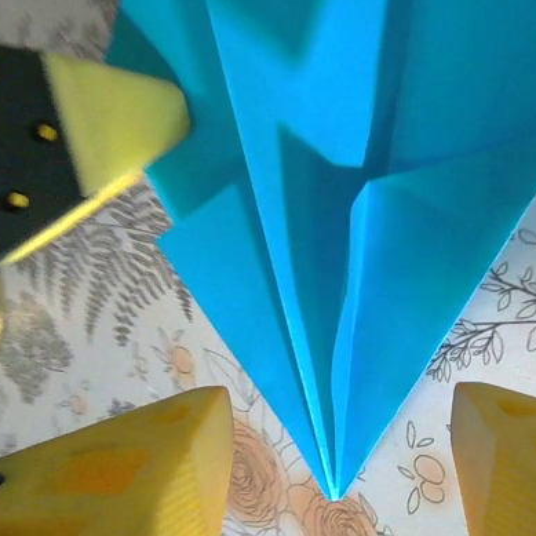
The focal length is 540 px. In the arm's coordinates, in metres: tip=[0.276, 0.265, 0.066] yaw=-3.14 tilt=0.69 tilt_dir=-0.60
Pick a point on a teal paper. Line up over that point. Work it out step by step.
Teal paper: pixel (361, 33)
Going straight down, the gripper lands at: (440, 344)
Error right in the picture ~ -0.017 m
Error up in the picture ~ 0.073 m
Picture right, in the arm's axes = (cos(yaw), sin(yaw)) = (cos(-3.14), sin(-3.14)) = (-1.000, -0.002)
Picture up, in the arm's axes = (-sin(yaw), cos(yaw)) = (0.002, -1.000)
Move = error right * picture right + error up * picture up = -0.017 * (-1.000, -0.002) + 0.073 * (0.002, -1.000) = (0.017, -0.073) m
Target = tip + move = (0.276, 0.265) + (0.017, -0.073) = (0.293, 0.192) m
Length of the move = sqrt(0.017**2 + (-0.073)**2) = 0.075 m
Already lined up (within 0.02 m)? 0.075 >= 0.02, so no
